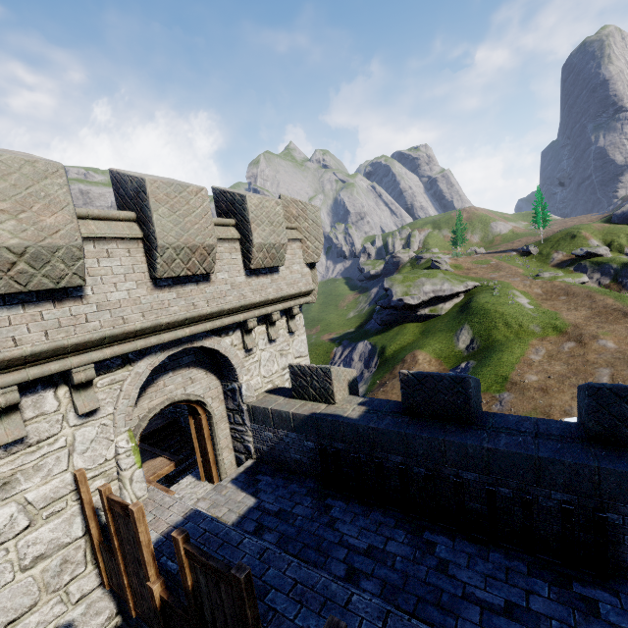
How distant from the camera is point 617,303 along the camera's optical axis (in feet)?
111

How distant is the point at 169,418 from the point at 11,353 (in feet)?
33.4

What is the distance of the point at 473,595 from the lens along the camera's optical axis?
4613 millimetres

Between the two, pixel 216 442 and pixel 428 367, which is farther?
pixel 428 367

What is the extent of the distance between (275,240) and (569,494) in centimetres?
772

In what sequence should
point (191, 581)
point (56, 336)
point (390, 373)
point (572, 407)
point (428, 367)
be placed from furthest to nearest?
1. point (390, 373)
2. point (428, 367)
3. point (572, 407)
4. point (56, 336)
5. point (191, 581)

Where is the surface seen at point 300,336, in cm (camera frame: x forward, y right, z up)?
(1089, -46, -77)

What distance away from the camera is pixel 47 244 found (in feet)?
14.6

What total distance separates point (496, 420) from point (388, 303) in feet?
149

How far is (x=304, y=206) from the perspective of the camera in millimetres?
10180

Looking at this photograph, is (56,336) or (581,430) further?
(581,430)

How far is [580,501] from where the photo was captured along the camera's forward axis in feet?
15.4

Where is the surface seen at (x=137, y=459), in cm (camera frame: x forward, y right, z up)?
(609, -342, -283)

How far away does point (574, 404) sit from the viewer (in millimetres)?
23391

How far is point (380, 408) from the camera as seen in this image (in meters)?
7.15

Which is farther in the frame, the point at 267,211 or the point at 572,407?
the point at 572,407

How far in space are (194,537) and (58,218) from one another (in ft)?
17.4

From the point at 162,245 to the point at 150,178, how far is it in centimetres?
122

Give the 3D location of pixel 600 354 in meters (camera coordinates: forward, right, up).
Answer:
(27.53, 25.08, -3.57)

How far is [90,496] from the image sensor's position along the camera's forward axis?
17.5 feet

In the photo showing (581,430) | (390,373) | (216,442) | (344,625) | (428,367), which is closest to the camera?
(344,625)

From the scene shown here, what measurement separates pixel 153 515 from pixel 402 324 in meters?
46.9

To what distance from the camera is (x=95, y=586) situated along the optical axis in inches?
221
